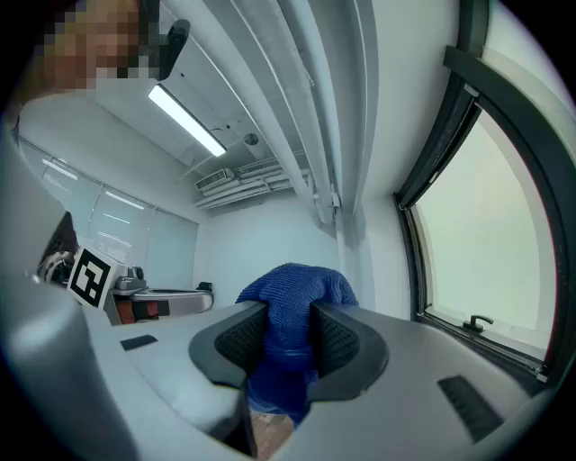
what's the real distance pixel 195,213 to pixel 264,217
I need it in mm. 1776 millimetres
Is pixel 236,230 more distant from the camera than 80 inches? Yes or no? yes
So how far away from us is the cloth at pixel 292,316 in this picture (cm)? 9.2 centimetres
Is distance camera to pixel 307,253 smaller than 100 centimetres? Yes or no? no
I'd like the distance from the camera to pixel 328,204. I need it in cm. 142.0 centimetres
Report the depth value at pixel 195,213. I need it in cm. 287.6 centimetres
